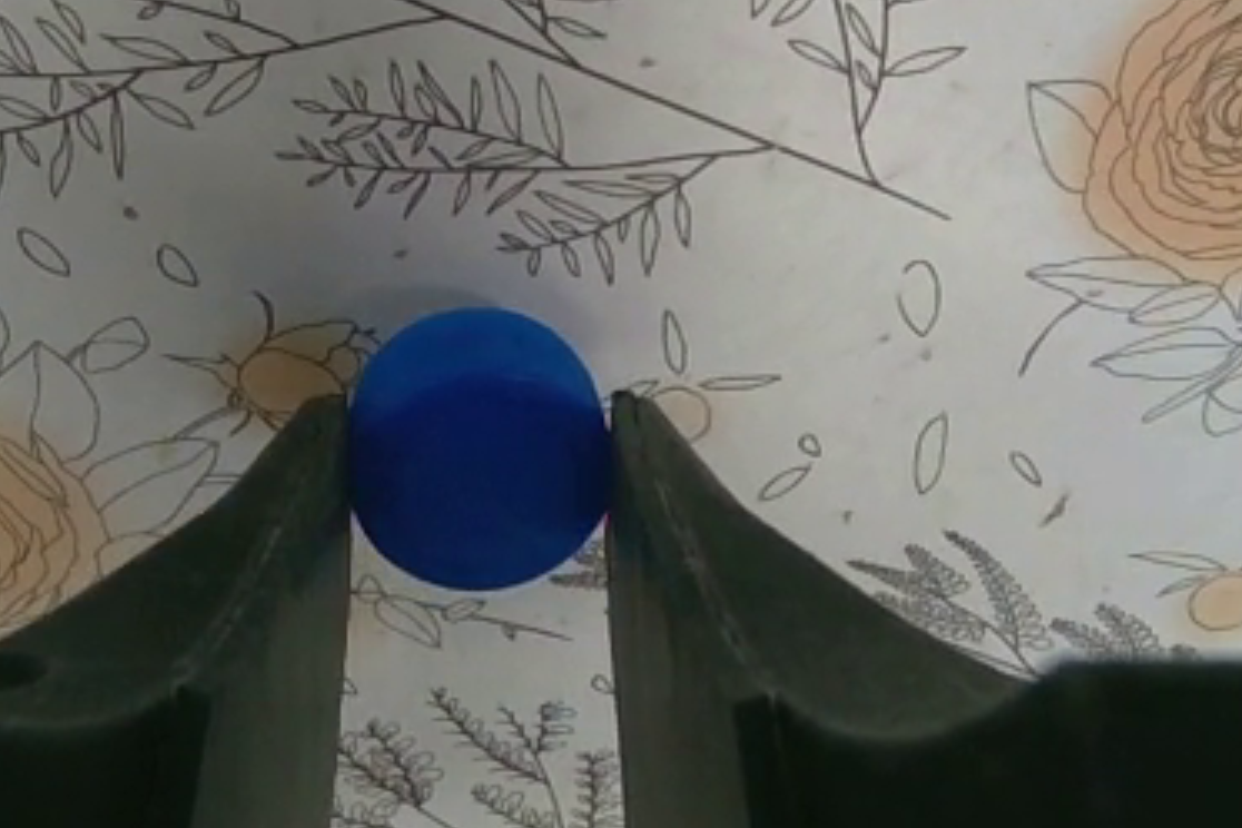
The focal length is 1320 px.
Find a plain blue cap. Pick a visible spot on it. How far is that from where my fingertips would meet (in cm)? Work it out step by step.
Where the fingertips would meet: pixel (486, 431), depth ≈ 14.9 cm
Plain blue cap: pixel (479, 432), depth ≈ 13.9 cm
Ahead = object depth - fingertip depth = 13.9 - 14.9 = -1.0 cm
Right of the fingertips ≈ -0.1 cm
Down from the fingertips ≈ -0.1 cm
Total distance = sqrt(ahead^2 + right^2 + down^2) = sqrt((-1.0)^2 + (-0.1)^2 + (-0.1)^2) = 1.0 cm
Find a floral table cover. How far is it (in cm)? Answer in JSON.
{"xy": [11, 11], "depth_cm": 14.0}
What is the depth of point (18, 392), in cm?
16.4
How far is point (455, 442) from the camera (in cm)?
13.9
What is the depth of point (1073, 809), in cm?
3.7
